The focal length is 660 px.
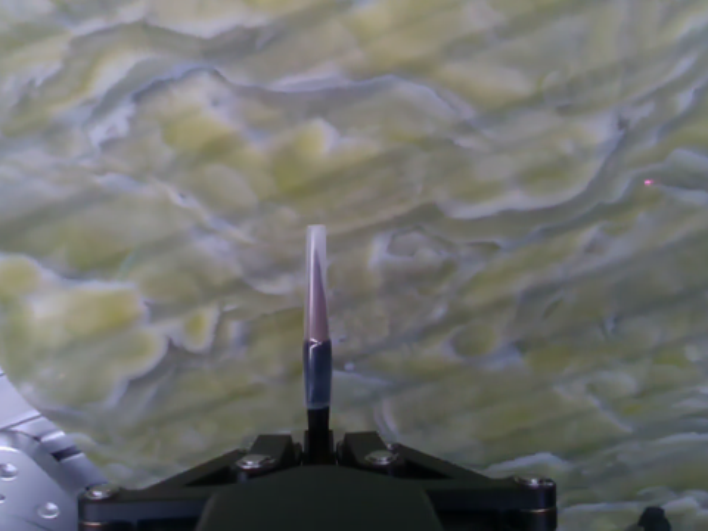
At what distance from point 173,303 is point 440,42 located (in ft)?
0.66

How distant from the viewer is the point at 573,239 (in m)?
0.38

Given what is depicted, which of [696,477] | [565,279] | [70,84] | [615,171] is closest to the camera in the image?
[70,84]

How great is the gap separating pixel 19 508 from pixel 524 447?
0.35 m

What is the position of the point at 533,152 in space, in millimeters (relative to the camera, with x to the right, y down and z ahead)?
(92, -58, 347)

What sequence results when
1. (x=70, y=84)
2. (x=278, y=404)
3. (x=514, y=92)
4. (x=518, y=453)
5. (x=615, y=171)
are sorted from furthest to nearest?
1. (x=518, y=453)
2. (x=278, y=404)
3. (x=615, y=171)
4. (x=514, y=92)
5. (x=70, y=84)

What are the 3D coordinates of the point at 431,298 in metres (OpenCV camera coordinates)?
(0.046, 0.020, 0.396)

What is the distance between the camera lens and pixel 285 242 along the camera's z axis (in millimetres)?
361

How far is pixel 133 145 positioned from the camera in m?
0.32

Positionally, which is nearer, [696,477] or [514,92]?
[514,92]

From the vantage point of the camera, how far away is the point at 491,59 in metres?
0.32

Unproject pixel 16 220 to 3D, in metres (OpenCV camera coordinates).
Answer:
(-0.172, -0.023, 0.335)

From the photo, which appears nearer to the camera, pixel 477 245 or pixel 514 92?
pixel 514 92

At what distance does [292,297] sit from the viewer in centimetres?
38.3

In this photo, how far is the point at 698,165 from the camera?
0.36 metres

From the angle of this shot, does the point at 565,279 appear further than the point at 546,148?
Yes

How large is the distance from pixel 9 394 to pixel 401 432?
253 mm

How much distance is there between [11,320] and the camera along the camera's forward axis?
0.37 m

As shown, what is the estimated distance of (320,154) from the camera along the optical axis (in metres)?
0.33

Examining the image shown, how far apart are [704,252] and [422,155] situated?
186mm

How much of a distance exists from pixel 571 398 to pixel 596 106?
8.33 inches

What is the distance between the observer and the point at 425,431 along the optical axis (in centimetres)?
46.4

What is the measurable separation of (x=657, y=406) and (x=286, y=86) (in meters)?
0.34
